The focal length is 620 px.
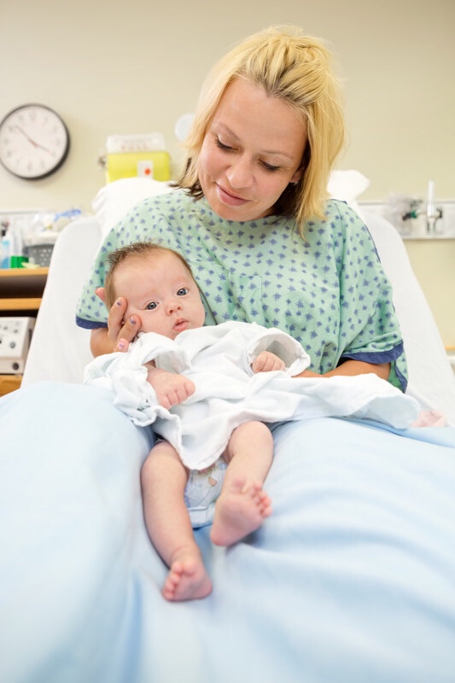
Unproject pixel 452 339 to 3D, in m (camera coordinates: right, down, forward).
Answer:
(1.12, -0.01, 3.06)

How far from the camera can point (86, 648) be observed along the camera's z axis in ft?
1.60

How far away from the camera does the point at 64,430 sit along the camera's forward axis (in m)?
0.73

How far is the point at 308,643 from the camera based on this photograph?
51cm

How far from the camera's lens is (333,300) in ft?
4.18

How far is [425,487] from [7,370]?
1950 millimetres

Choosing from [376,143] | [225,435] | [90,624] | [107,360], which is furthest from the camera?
[376,143]

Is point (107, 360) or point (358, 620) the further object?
point (107, 360)

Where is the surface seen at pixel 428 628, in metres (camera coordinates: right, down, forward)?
(0.16, 0.23, 0.50)

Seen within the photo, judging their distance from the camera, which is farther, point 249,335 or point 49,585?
point 249,335

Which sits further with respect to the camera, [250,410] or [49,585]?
[250,410]

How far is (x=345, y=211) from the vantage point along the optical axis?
1407 mm

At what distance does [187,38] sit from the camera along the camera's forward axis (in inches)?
124

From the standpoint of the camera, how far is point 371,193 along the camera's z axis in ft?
10.1

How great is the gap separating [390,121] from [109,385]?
8.49 feet

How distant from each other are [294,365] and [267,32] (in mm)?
760

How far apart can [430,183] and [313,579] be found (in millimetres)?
2698

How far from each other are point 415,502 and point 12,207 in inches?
119

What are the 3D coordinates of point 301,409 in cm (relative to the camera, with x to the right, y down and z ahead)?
(11, 10, 93)

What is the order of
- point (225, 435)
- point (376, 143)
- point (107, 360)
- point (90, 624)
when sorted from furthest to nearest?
point (376, 143) → point (107, 360) → point (225, 435) → point (90, 624)

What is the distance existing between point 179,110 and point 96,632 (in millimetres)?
2997

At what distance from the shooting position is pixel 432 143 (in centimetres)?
305

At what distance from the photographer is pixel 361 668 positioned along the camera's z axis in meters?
0.48
